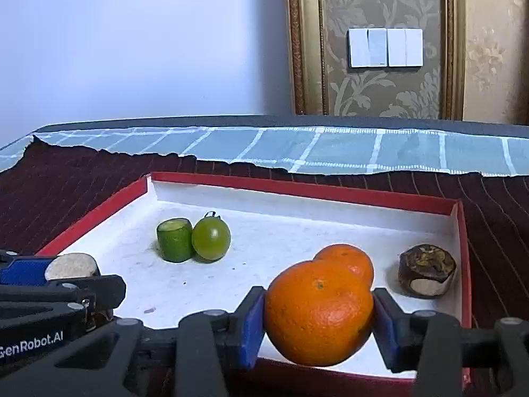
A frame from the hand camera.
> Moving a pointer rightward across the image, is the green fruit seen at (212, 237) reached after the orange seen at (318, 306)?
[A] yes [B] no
B
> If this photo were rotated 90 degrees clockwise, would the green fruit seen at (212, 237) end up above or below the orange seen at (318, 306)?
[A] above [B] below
A
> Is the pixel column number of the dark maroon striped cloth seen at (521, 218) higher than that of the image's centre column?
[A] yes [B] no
A
